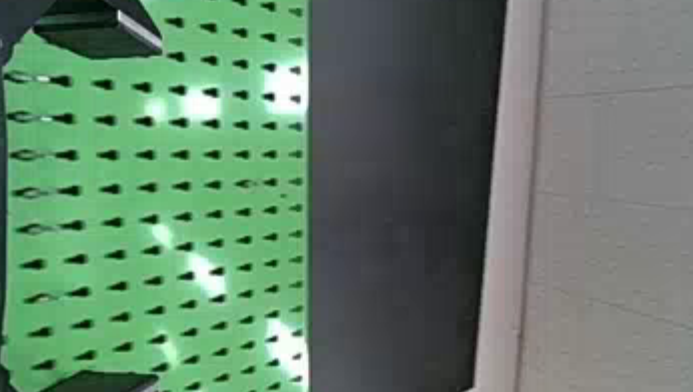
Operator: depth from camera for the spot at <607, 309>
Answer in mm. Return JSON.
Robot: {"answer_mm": 1173}
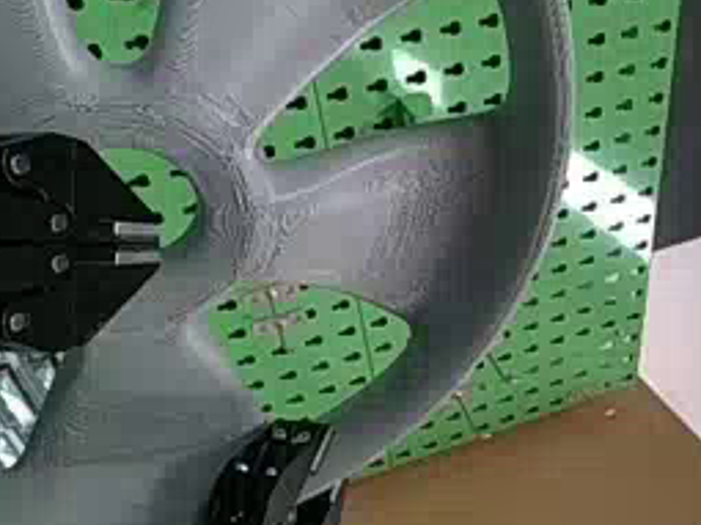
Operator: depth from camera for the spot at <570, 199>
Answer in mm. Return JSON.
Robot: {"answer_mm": 850}
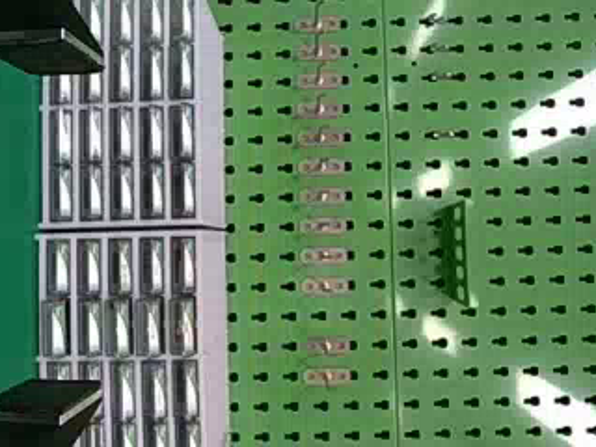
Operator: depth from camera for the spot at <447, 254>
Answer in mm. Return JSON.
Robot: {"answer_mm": 655}
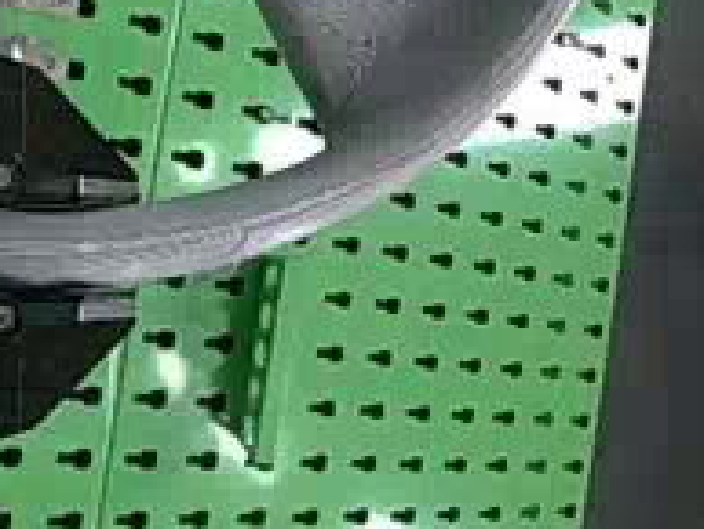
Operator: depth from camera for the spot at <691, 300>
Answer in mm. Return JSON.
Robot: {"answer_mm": 977}
